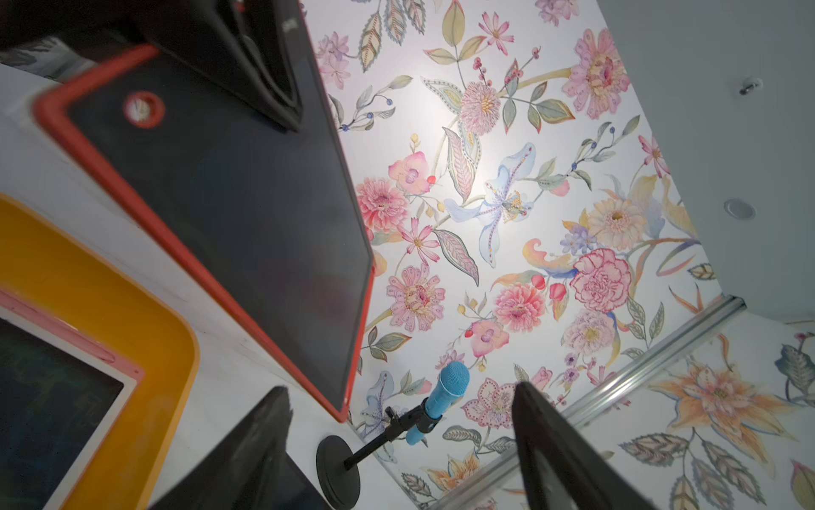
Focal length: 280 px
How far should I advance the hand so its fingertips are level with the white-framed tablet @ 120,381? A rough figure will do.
about 14 cm
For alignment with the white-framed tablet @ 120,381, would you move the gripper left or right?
left
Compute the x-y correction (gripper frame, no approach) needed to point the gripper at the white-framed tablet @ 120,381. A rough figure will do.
left by 29 cm / down by 16 cm
